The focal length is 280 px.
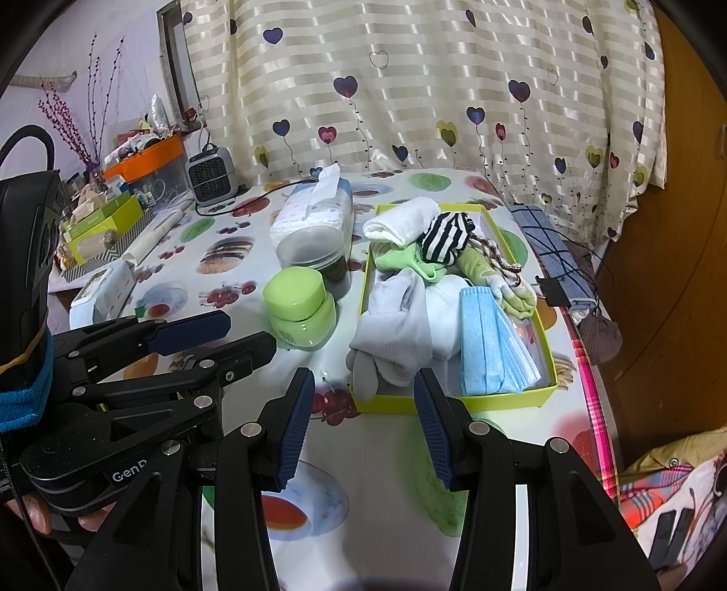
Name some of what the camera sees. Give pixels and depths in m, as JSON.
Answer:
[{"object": "green cloth", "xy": [404, 261], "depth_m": 0.222}, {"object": "black-and-white striped sock", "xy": [445, 240], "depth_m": 0.232}, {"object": "blue plaid cloth", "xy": [550, 245], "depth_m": 0.590}, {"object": "rolled white cloth", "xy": [400, 221], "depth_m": 0.242}, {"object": "green-lidded jar", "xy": [299, 309], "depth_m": 0.213}, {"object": "yellow-green tray", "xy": [500, 402], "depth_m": 0.170}]

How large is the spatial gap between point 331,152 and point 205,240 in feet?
1.353

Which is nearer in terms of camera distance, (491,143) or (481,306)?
(481,306)

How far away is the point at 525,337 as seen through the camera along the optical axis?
20.4cm

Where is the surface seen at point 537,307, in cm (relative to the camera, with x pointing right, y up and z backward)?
(18.6, -0.3, -25.4)

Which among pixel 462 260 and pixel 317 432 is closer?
pixel 317 432

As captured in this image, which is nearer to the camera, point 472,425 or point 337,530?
point 472,425

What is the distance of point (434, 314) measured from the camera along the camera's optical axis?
21.1 cm

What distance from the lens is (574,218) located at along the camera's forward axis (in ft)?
2.206

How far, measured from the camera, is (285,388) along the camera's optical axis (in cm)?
22.6

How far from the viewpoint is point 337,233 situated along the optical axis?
0.276 meters

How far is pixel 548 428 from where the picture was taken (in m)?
0.167

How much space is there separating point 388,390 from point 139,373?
286mm

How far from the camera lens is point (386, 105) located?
56.2 centimetres

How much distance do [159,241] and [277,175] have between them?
14.63 inches

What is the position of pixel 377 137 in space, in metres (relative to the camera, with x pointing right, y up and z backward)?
(0.042, 0.446, -0.648)

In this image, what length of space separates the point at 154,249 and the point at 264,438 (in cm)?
59.6

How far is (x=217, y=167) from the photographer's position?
0.528 meters
